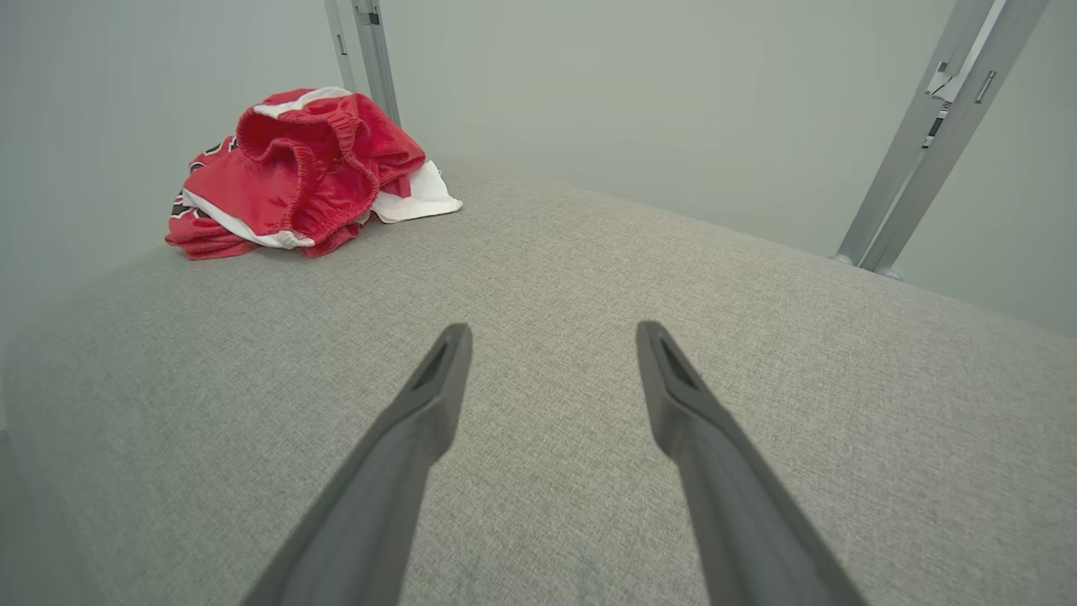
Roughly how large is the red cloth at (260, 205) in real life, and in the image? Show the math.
Actual size ≈ 21.3 cm
Edges: (194, 258), (381, 110)
Apparent size = sqrt((381 - 194)^2 + (258 - 110)^2) = 238 px
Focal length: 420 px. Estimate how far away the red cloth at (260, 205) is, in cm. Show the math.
Depth = focal length * actual size / apparent size = 420 * 21.3 / 238 = 37.6 cm
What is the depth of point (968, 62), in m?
0.44
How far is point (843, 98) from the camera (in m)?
0.53
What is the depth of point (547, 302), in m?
0.30
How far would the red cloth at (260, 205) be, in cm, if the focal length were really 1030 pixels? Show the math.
Depth = focal length * actual size / apparent size = 1030 * 21.3 / 238 = 92.2 cm
